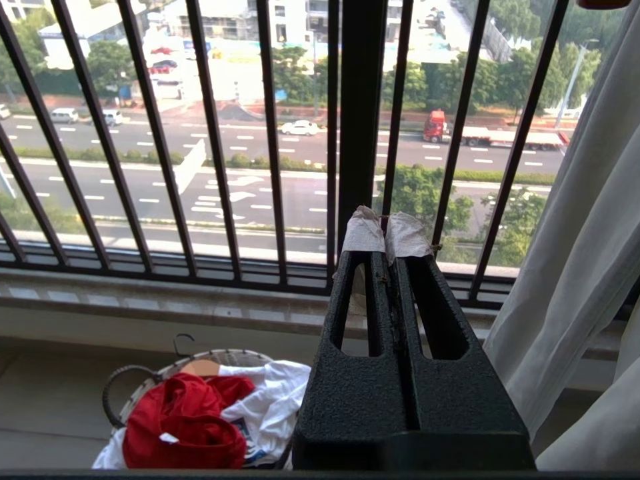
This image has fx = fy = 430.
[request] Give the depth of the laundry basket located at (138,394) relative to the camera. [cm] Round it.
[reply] About 99 cm.
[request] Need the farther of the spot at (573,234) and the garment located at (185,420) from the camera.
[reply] The garment located at (185,420).
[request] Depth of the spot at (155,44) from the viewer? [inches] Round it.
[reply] About 35 in.
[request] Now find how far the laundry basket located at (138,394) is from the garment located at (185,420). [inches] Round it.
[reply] About 9 in.
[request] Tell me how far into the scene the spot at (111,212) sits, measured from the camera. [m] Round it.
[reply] About 1.21 m.
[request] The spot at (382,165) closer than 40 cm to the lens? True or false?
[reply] False.
